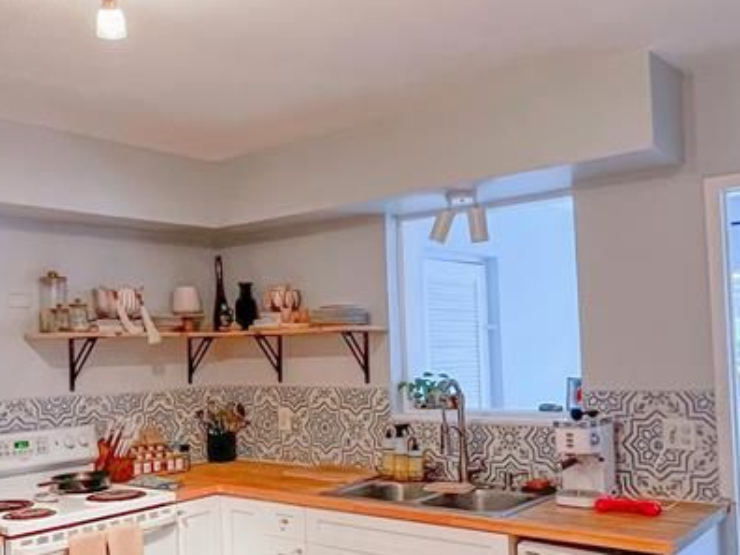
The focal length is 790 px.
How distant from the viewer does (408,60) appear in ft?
8.96

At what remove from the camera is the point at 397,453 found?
3.50 metres

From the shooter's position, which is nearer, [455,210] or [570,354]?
[455,210]

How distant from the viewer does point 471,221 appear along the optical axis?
10.8 ft

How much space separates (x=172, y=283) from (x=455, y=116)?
1.86m

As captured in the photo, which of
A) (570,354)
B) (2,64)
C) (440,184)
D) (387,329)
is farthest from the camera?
(570,354)

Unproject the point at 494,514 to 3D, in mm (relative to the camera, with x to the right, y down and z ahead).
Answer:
(426, 826, 2747)

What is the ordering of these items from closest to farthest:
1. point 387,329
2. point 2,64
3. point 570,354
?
point 2,64, point 387,329, point 570,354

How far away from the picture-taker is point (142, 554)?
2947 millimetres

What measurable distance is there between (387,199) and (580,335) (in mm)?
962

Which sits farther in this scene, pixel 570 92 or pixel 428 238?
pixel 428 238

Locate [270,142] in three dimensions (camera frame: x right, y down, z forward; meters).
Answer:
(-0.48, -0.63, 3.73)

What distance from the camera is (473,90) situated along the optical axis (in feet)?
10.0

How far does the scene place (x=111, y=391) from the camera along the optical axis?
3818 mm

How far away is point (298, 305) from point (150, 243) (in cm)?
86

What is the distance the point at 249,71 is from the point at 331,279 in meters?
1.45

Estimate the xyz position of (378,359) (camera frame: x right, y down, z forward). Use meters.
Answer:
(0.03, 0.40, 3.79)

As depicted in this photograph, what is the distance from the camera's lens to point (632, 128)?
107 inches

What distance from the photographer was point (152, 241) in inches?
161

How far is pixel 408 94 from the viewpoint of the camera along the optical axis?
309 centimetres

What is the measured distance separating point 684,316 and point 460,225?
1417 mm

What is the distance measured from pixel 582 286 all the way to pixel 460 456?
2.91 feet

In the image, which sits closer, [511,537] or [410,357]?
[511,537]
